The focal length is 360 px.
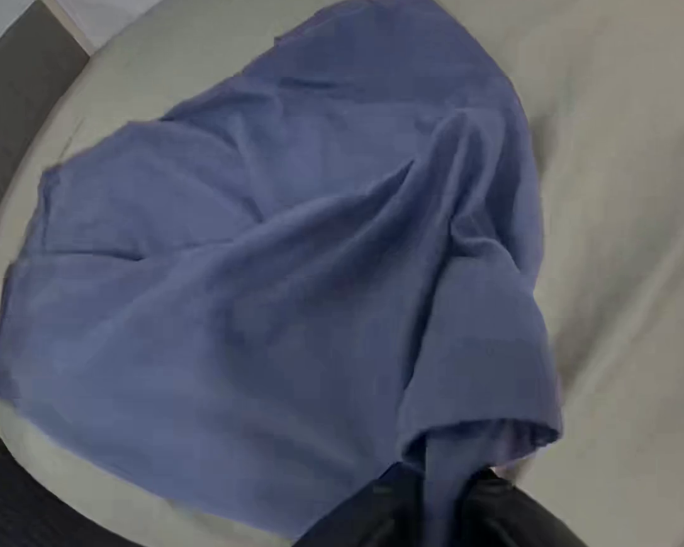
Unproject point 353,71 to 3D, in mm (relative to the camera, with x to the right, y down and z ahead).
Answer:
(1, -145, 235)

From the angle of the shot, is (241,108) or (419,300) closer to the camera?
(419,300)

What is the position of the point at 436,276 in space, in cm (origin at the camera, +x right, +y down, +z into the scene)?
(3.9, 0.1, 14.4)

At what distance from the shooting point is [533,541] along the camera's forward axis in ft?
0.160

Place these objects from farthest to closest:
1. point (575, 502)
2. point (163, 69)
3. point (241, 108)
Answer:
1. point (163, 69)
2. point (241, 108)
3. point (575, 502)

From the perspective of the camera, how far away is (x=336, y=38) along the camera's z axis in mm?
256

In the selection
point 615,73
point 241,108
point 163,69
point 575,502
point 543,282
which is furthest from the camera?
point 163,69

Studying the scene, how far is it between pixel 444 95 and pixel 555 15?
165 mm

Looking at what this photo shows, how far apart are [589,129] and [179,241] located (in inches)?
10.23

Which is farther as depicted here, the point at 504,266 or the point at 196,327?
the point at 196,327

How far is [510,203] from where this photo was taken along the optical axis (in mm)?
152

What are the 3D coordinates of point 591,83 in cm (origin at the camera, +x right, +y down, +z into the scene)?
(15.6, -13.7, 18.0)

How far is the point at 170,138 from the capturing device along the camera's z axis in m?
0.267

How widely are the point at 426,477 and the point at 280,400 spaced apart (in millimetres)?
86

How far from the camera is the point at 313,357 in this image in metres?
0.158

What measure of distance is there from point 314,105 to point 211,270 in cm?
12.8

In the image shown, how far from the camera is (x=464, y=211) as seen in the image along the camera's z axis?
15.0cm

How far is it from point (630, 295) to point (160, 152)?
1.077 feet

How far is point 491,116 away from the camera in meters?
0.174

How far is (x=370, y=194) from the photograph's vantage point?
0.172 meters

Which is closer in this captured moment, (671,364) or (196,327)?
(671,364)

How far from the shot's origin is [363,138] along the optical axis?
7.88 inches

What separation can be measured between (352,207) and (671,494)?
0.200m
